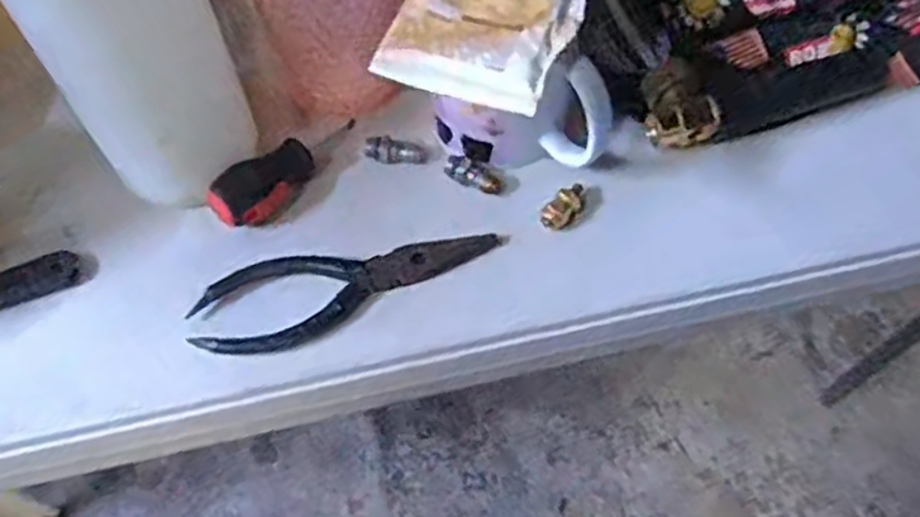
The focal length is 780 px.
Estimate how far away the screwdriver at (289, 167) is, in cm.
44.0
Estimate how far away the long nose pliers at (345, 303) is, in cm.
42.7
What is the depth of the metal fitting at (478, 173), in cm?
44.8
